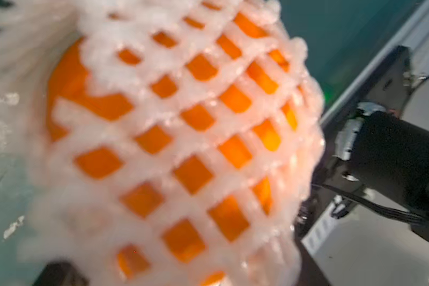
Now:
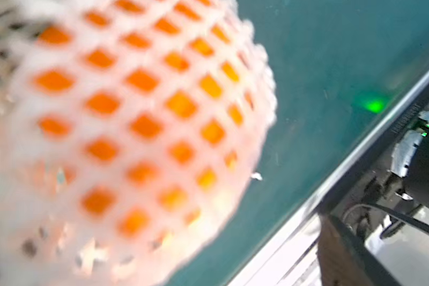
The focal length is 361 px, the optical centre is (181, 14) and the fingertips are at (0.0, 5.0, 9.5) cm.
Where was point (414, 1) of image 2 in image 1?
[346, 8]
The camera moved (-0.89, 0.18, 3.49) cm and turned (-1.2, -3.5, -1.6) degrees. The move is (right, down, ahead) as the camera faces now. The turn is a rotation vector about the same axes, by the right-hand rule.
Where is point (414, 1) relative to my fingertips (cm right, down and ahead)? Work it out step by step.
Match in image 1: (346, 8)
Lens distortion: small
With the camera's turn undone = (346, 8) rotated by (1.2, 3.5, 1.6) degrees = (374, 5)
Disparity in x = 374 - 414 = -40 px
Pixels from centre = 374 - 181 = 193 px
Depth = (focal length * move right - pixels from centre * move ahead) / disparity = (361 * (-0.89) - 193 * 3.49) / (-40) = (-321.29 - 673.57) / (-40) = -994.86 / (-40) = 24.9 cm
Right of the camera = (x - centre x) * depth / focal length = (414 - 181) * 24.9 / 361 = 16.1 cm
Down from the camera = (y - centre y) * depth / focal length = (1 - 14) * 24.9 / 361 = -0.9 cm
Offset = (right, down, depth) - fingertips = (16.1, -0.9, 24.9) - (0.0, 5.0, 9.5) = (16.1, -5.9, 15.4) cm
Between the fingers? no
